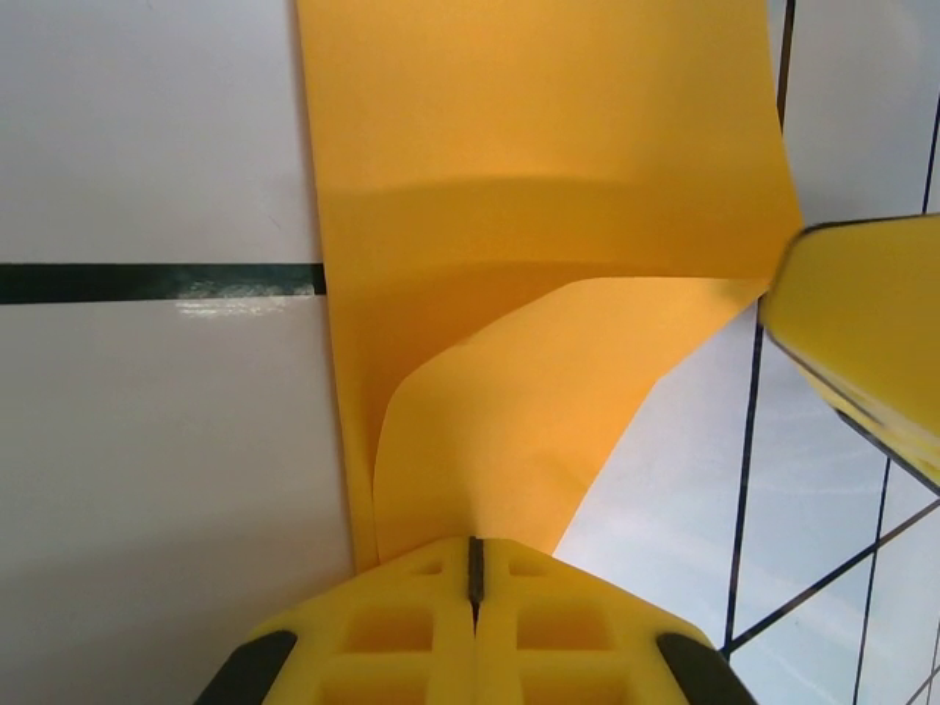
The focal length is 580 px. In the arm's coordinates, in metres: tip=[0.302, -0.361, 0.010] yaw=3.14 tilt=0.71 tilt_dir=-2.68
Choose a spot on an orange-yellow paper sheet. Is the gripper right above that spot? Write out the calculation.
Orange-yellow paper sheet: at (555, 197)
Spot straight below the gripper: (463, 558)
Offset right in the picture ≈ 0.018 m
Offset up in the picture ≈ 0.059 m
Picture right, in the arm's axes = (cos(yaw), sin(yaw)) = (cos(3.14), sin(3.14)) = (-1.000, 0.002)
Picture up, in the arm's axes = (-sin(yaw), cos(yaw)) = (-0.002, -1.000)
Move = offset right · picture right + offset up · picture up = 0.018 · (-1.000, 0.002) + 0.059 · (-0.002, -1.000) = (-0.018, -0.059) m
Goal = tip + move = (0.302, -0.361) + (-0.018, -0.059) = (0.284, -0.420) m
Distance to move = √((-0.018)² + (-0.059)²) = 0.062 m
Lined up (within 0.02 m)? 0.062 ≥ 0.02, so no
